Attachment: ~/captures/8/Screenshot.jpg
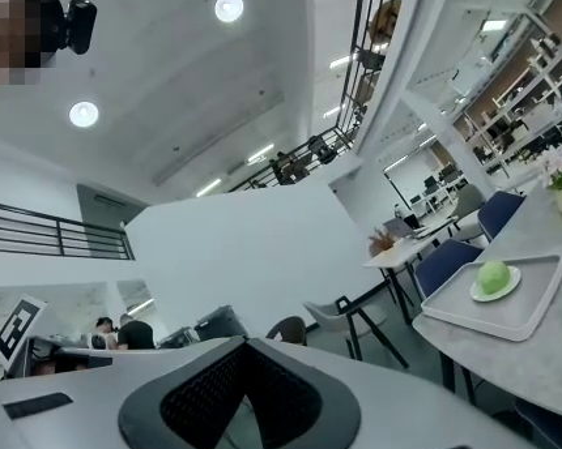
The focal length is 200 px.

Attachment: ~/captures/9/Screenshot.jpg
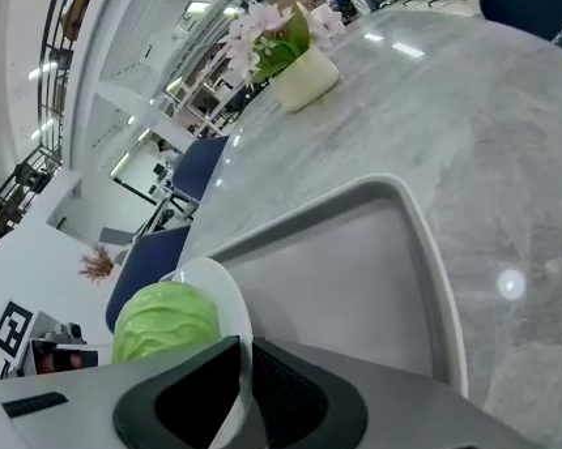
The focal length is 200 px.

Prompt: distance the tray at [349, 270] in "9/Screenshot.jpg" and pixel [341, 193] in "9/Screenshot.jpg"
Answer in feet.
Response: 0.2 ft

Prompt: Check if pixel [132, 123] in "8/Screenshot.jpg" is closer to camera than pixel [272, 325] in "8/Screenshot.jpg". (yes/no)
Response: no

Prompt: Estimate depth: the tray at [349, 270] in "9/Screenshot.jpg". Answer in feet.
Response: 0.5 ft

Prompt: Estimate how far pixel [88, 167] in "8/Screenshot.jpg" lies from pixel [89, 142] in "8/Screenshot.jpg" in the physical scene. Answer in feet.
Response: 2.2 ft

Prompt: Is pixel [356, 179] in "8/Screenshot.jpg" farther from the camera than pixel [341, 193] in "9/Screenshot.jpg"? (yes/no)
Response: yes

